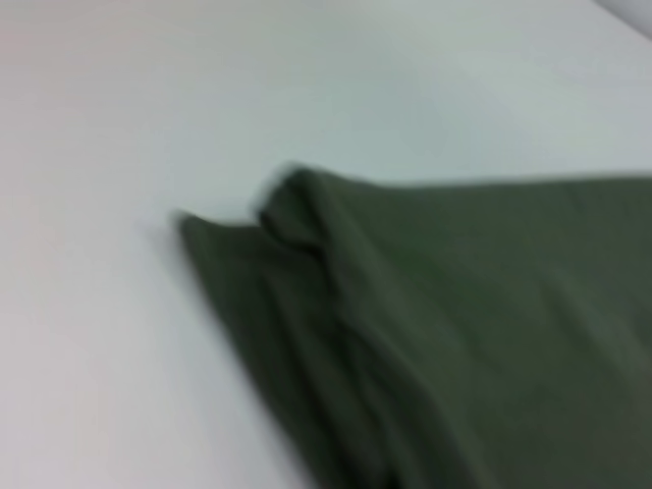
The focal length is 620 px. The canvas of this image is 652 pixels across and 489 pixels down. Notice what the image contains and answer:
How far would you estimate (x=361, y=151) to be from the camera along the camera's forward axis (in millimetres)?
425

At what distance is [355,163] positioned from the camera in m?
0.412

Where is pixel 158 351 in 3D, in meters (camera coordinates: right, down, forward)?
(-0.066, 0.043, 0.258)

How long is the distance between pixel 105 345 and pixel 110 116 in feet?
0.551

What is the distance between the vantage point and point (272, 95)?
44.6 cm

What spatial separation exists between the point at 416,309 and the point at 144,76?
0.238 m

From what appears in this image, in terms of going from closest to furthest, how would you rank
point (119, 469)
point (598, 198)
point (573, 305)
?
point (119, 469) → point (573, 305) → point (598, 198)

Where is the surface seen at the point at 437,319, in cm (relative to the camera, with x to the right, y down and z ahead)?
(6.1, 3.7, 31.9)

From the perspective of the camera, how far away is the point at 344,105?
468 millimetres

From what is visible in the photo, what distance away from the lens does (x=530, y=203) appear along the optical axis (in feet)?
1.443

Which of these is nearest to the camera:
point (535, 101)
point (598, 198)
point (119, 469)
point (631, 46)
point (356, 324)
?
point (119, 469)

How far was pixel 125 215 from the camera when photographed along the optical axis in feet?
1.021

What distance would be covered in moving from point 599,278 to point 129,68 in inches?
13.06

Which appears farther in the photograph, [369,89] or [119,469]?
[369,89]

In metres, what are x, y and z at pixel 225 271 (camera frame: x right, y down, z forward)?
(-0.046, 0.011, 0.303)

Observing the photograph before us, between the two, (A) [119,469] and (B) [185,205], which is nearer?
(A) [119,469]

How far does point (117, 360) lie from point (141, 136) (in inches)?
6.31

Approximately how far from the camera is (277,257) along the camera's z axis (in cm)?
31.9

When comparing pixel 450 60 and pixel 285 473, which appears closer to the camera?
pixel 285 473

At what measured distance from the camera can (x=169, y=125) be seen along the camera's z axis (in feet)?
1.244

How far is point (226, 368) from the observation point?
26.2 centimetres

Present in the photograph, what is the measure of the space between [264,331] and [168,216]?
8.5 cm
